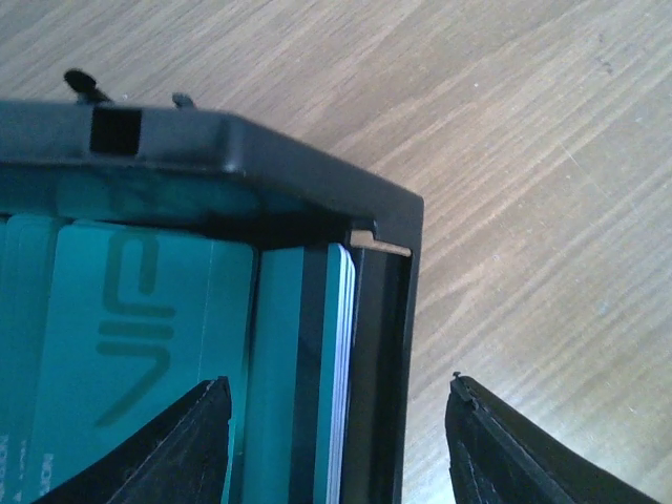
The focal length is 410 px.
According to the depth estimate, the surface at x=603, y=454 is 14 cm from the camera.
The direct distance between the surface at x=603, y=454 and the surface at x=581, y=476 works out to 11 cm.
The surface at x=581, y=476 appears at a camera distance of 5 cm.
